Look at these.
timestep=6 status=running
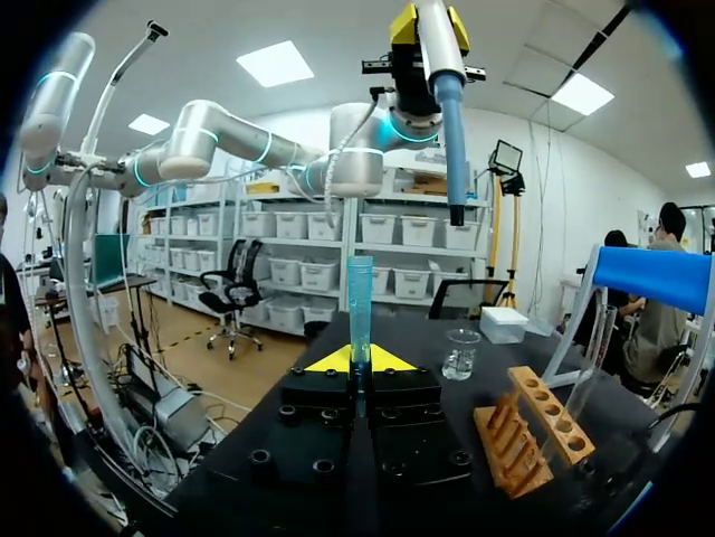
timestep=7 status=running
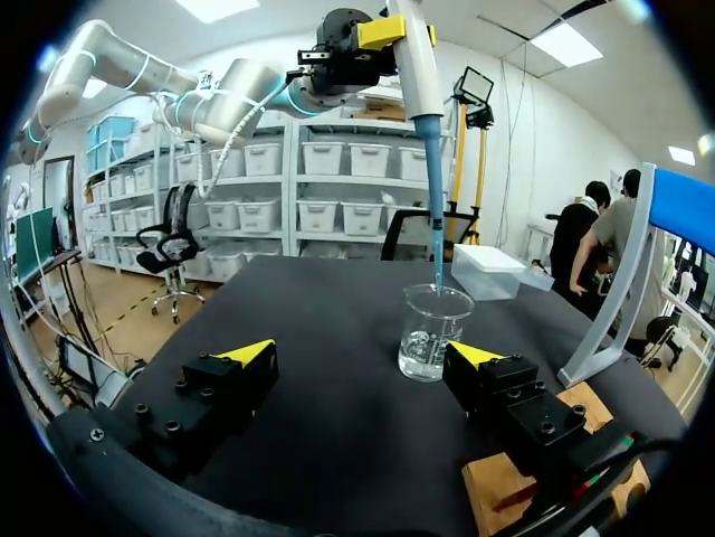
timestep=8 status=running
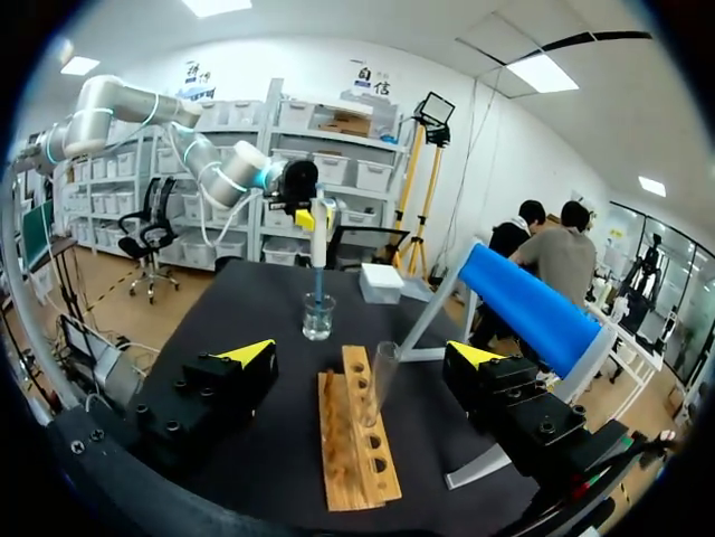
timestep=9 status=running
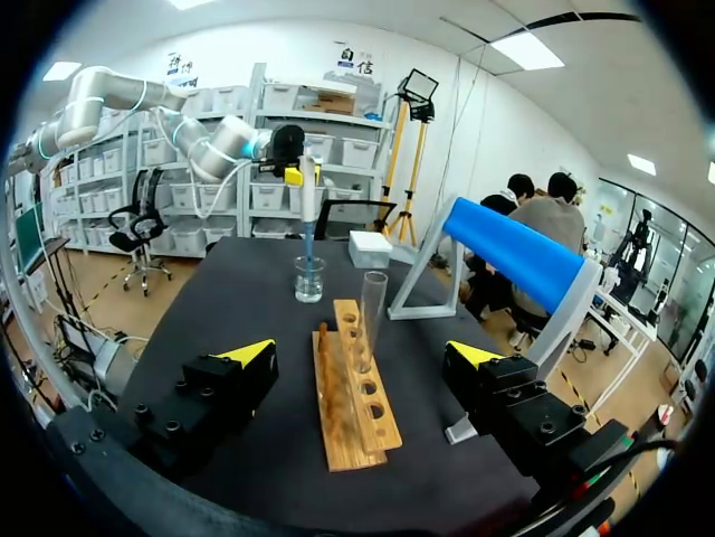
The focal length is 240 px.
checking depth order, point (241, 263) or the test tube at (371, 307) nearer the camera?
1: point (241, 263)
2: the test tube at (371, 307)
2
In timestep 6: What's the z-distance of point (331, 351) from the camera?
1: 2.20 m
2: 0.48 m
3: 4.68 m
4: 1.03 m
2
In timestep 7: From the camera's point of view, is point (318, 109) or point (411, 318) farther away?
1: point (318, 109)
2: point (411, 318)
1
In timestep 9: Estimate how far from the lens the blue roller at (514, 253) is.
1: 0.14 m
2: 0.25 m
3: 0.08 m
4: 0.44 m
2
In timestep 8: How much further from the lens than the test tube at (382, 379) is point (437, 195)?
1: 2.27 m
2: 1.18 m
1
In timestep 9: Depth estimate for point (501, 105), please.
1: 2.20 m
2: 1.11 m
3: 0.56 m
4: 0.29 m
1
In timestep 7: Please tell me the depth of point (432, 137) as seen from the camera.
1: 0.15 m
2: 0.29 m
1
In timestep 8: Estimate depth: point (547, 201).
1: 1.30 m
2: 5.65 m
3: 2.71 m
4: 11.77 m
3
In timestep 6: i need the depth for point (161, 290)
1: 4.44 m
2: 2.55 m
2
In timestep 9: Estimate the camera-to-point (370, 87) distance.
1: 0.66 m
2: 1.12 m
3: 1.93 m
3
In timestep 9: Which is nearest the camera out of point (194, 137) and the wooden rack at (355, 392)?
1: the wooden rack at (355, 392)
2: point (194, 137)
1
